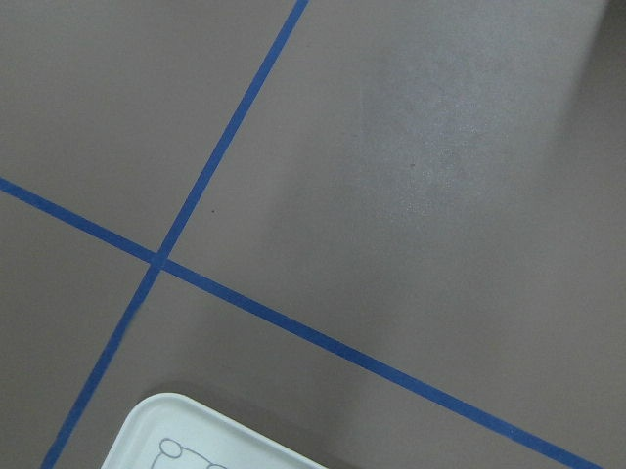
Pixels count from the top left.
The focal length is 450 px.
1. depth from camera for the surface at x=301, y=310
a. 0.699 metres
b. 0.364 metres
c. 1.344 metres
b.
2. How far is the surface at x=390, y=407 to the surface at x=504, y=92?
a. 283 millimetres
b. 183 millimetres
a.
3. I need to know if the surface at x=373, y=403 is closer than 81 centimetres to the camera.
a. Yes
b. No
a.
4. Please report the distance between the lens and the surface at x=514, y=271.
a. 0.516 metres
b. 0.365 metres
b.
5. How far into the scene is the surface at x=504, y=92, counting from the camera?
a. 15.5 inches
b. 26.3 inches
a.
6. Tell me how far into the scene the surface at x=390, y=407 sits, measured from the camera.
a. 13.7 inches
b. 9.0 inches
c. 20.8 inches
a.
